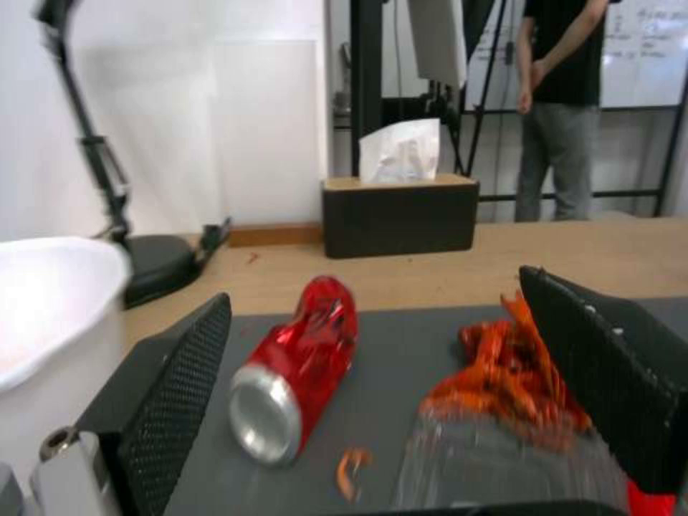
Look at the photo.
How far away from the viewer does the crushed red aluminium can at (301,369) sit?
Depth: 242 millimetres.
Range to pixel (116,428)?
That's 70 millimetres.
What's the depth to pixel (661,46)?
Depth: 2285 millimetres.
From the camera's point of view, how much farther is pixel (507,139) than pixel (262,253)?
It's 2033 millimetres farther away.
